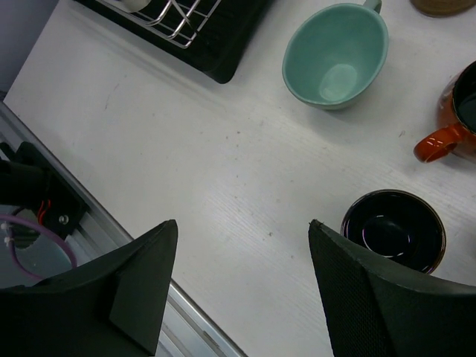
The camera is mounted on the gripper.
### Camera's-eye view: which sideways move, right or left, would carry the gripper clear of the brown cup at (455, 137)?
left

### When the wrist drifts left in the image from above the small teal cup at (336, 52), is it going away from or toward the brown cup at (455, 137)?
away from

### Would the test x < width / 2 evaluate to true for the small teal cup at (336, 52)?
no

